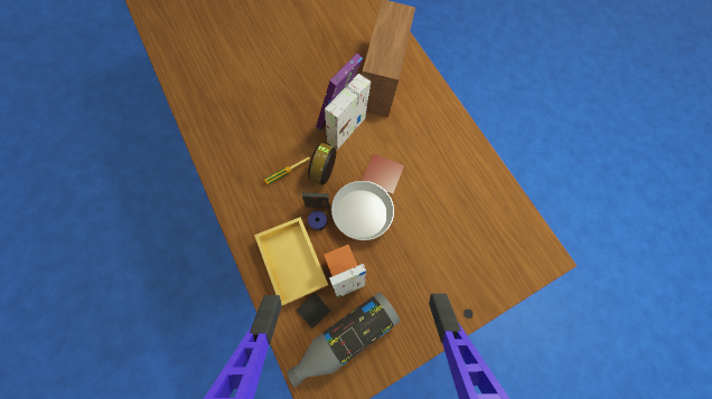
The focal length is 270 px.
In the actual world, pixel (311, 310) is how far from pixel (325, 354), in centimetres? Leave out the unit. 10
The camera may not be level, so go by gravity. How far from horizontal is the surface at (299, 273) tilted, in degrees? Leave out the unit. 0
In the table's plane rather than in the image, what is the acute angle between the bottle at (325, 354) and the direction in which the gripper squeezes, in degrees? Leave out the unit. 34
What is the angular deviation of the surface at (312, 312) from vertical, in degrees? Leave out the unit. 90
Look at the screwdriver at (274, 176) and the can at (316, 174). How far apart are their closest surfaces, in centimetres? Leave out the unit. 2
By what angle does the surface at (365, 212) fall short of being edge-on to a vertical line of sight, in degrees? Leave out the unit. 90
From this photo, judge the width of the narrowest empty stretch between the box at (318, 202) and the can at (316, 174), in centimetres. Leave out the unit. 3
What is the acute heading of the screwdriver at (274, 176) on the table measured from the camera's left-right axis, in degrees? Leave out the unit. 34
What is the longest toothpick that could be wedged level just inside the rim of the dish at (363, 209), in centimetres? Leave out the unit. 13
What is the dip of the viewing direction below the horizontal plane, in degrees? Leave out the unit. 69
